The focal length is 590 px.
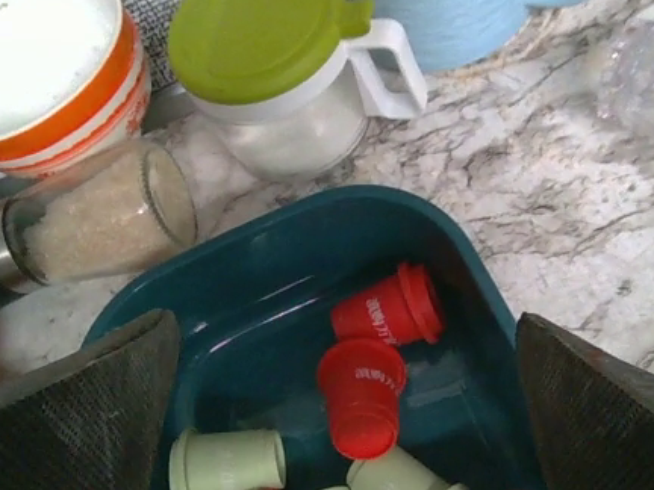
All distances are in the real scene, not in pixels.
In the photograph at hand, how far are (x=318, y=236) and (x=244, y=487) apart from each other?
105 millimetres

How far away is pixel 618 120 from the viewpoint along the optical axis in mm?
281

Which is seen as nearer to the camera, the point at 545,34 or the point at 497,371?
the point at 497,371

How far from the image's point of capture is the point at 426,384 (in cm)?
25.3

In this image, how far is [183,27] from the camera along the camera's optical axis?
27.5 cm

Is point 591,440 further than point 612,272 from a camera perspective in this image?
No

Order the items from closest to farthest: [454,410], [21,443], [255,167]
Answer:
1. [21,443]
2. [454,410]
3. [255,167]

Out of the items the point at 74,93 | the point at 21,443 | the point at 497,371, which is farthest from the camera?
the point at 74,93

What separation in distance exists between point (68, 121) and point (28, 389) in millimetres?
220

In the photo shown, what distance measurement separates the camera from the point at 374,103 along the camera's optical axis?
0.298m

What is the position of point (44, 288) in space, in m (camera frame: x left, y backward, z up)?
(0.156, -0.333, -0.024)

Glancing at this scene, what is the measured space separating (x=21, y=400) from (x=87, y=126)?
230 millimetres

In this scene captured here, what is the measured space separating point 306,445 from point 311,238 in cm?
9.0

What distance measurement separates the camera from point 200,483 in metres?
0.231

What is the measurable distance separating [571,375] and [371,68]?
0.204 metres

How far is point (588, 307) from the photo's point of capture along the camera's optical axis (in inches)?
10.00

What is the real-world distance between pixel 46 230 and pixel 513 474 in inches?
9.57

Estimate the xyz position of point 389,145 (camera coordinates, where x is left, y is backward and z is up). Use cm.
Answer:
(-3.4, -31.7, 5.3)

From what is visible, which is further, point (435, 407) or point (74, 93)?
point (74, 93)

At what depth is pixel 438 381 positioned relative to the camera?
0.252 m

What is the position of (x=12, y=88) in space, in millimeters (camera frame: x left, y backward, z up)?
(181, -348, 90)

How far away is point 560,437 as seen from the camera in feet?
0.357

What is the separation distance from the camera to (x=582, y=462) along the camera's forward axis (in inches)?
3.88
